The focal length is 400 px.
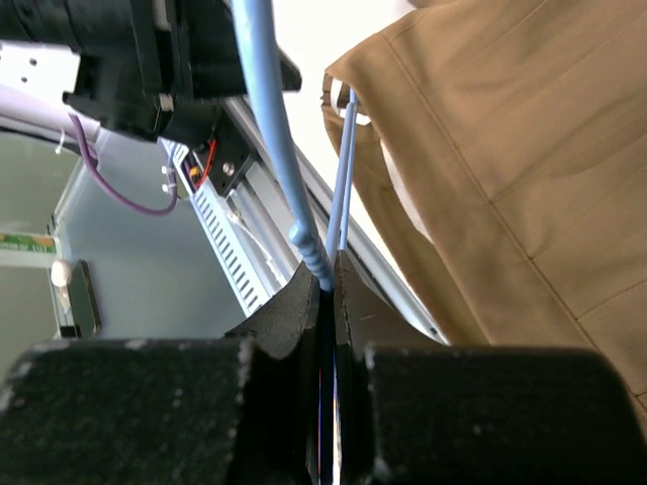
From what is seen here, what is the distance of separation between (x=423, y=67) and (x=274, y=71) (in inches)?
8.44

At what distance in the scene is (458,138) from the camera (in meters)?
0.243

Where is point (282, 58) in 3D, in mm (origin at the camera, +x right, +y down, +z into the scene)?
(-33, -134, 281)

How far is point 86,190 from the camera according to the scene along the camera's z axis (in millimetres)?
696

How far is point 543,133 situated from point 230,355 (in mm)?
236

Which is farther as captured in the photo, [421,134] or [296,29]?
[296,29]

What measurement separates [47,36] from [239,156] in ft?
0.720

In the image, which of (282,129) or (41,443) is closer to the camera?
(41,443)

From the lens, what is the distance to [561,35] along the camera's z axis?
22.0 cm

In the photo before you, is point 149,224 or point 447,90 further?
point 149,224

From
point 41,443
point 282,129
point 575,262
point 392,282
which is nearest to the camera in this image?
point 41,443

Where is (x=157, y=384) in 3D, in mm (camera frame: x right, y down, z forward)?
(-16, 13, 37)

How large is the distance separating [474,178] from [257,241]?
0.784 feet

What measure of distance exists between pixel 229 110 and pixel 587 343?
0.414 m

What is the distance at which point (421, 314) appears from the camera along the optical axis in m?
0.298

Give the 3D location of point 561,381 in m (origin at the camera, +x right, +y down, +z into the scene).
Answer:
(0.023, 0.013, 0.038)

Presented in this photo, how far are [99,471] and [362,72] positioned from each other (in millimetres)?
261

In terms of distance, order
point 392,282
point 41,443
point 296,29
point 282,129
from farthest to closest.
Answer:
1. point 296,29
2. point 392,282
3. point 282,129
4. point 41,443

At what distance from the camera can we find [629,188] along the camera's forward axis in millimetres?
192

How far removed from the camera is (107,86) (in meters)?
0.372

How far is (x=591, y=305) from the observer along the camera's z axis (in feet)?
0.655

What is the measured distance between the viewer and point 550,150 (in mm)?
219

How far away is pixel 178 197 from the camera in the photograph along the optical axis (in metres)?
0.501
